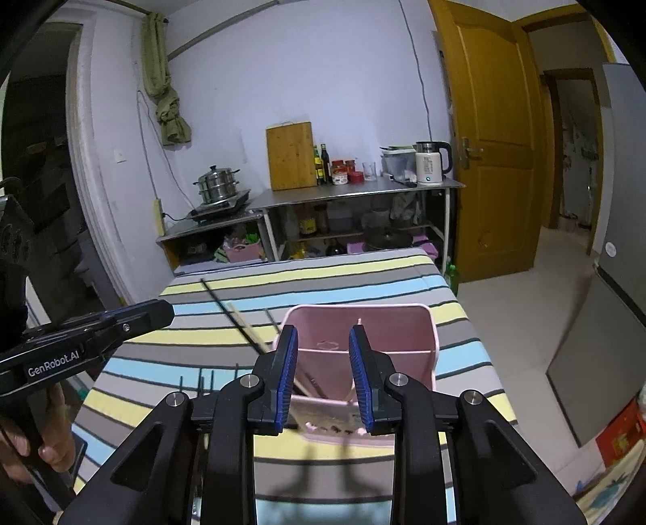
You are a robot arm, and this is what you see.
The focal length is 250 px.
Depth-wise, of pixel (179, 292) and pixel (228, 351), the nearer is pixel (228, 351).
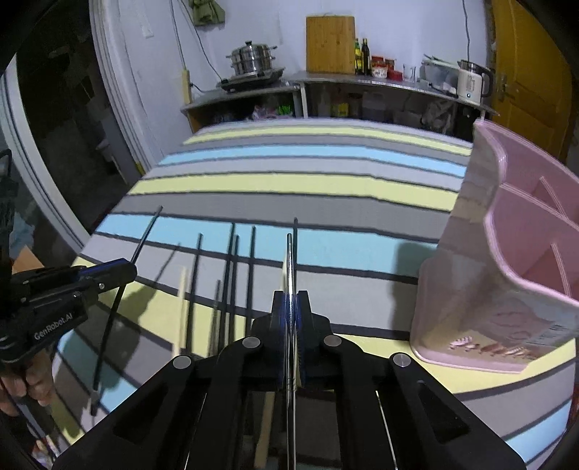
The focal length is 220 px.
Depth-wise, of pixel (202, 148) and pixel (342, 317), the nearer is pixel (342, 317).
